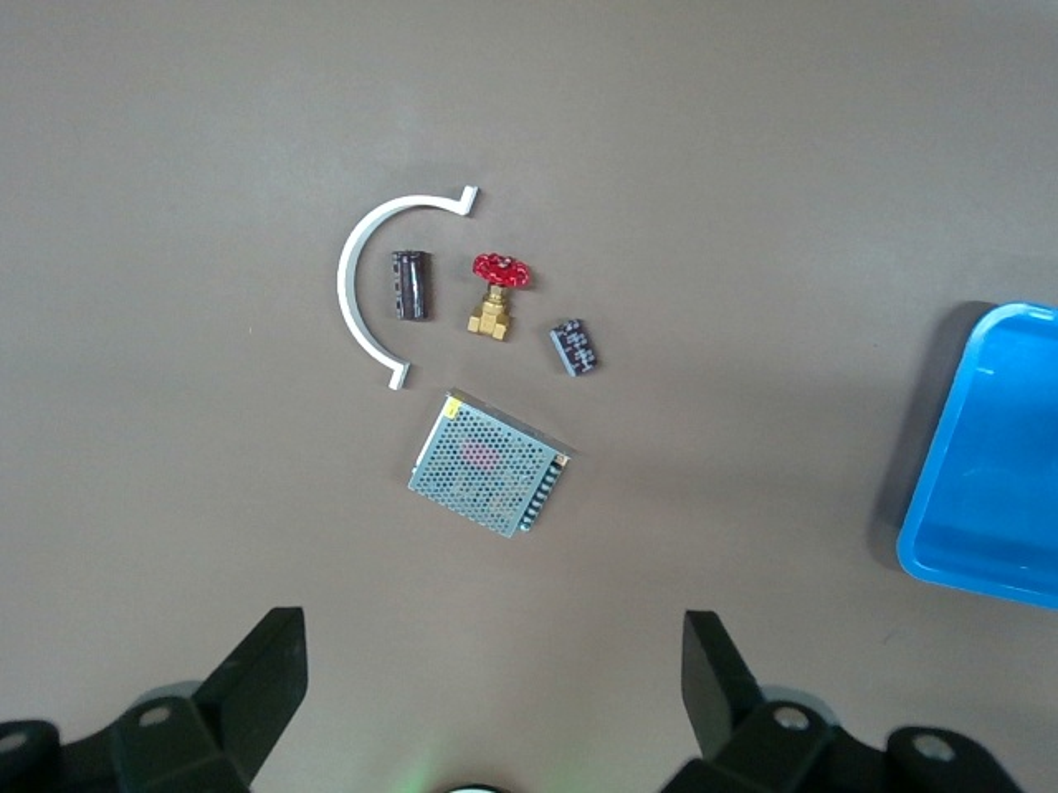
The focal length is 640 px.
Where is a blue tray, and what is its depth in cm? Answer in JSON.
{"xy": [979, 532], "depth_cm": 61.1}
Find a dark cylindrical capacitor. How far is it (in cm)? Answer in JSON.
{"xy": [409, 263], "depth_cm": 57.6}
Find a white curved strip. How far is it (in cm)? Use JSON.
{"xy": [351, 255], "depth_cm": 58.7}
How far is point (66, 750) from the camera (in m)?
0.103
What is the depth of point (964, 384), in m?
0.555
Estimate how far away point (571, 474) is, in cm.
63.1
